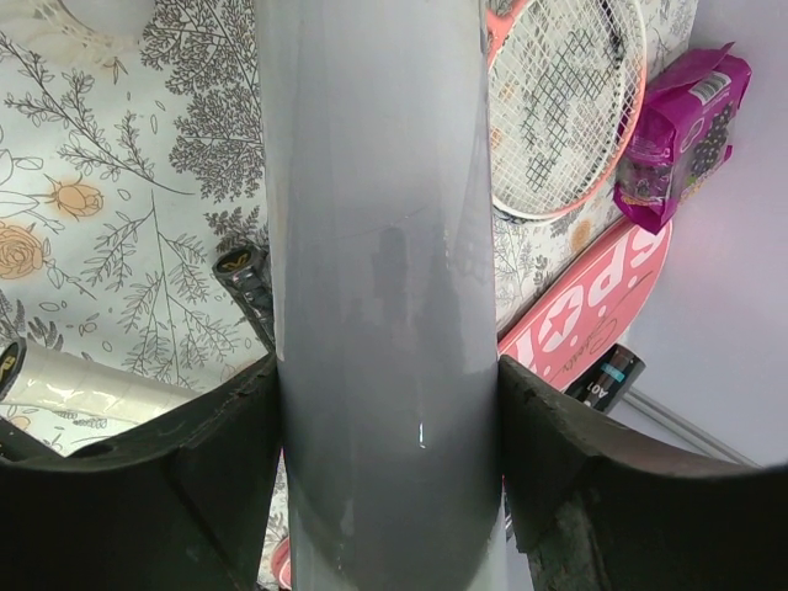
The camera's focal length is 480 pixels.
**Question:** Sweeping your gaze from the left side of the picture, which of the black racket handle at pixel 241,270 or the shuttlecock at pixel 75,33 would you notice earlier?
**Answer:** the shuttlecock

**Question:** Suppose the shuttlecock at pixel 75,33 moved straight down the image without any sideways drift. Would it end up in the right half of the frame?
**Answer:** no

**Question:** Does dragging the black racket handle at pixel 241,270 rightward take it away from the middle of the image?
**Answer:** no

